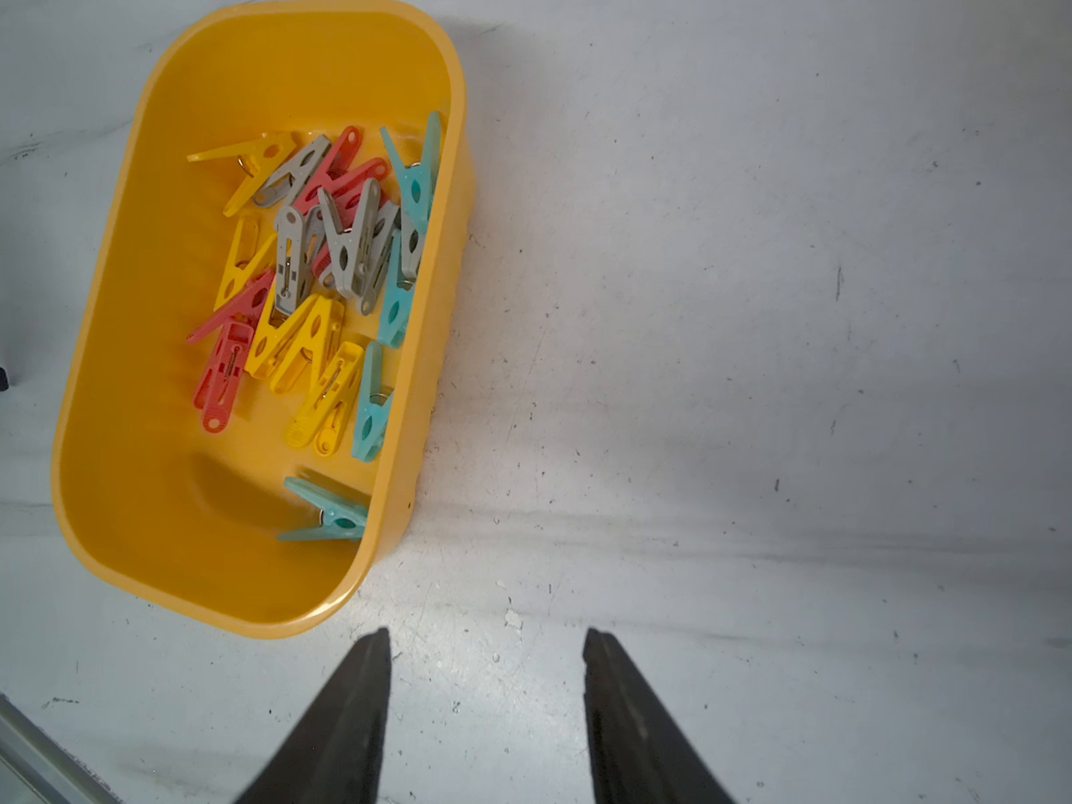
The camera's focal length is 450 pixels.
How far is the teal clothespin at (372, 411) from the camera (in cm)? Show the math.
Actual size ≈ 5.6 cm
Opposite edges: (366, 461), (382, 347)
Size in pixels = √((382 - 366)² + (461 - 347)²) = 115 px
Depth = focal length · actual size / size in pixels = 450 · 5.6 / 115 = 21.9 cm
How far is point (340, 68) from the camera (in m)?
0.22
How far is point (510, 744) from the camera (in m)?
0.21
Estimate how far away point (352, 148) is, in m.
0.25
